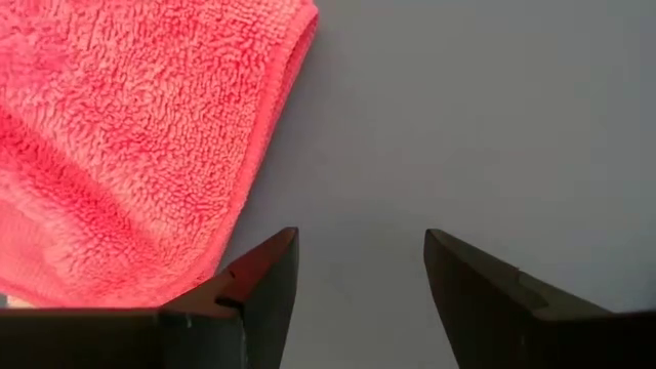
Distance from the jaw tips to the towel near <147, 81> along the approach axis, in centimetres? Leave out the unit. 2.7
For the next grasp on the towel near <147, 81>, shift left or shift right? left
